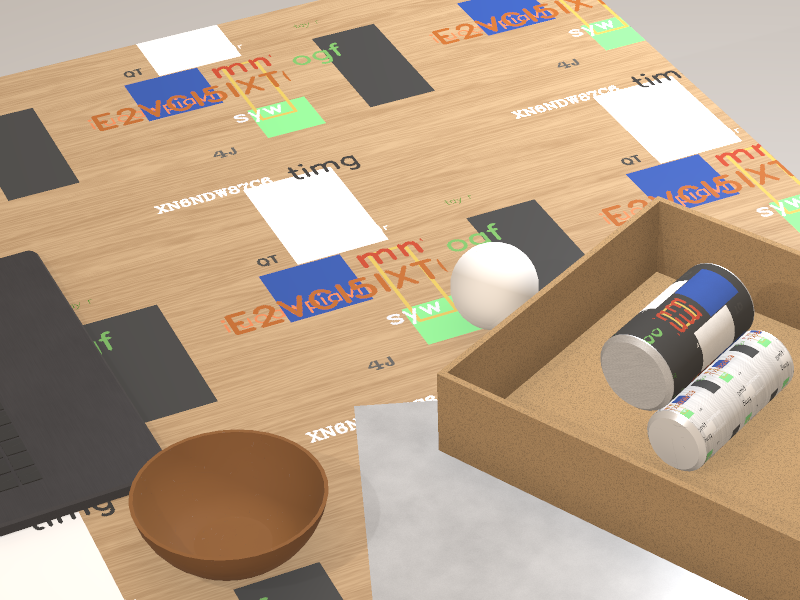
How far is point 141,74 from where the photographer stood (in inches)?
90.53

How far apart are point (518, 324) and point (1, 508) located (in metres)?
0.421

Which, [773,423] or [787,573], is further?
[773,423]

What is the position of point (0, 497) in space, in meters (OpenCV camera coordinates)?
(-0.301, 0.149, 1.774)

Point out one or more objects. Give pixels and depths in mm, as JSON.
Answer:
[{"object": "can", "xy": [677, 336], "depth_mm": 1764}]

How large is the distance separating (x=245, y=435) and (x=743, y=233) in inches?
17.73

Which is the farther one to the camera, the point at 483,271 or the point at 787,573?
the point at 483,271

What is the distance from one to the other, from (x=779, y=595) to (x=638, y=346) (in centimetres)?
21.8

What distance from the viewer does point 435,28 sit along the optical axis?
2356 millimetres

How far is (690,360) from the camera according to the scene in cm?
176.7

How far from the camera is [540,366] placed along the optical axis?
1894mm

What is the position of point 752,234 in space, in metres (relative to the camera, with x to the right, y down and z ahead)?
(0.286, -0.053, 1.915)

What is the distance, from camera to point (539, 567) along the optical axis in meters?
1.711

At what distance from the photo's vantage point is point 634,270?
1967mm

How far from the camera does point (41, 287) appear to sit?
6.540ft

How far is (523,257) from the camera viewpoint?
191.8 cm

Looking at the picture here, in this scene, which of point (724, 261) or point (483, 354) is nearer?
point (483, 354)

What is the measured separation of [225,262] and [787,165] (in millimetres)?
1576
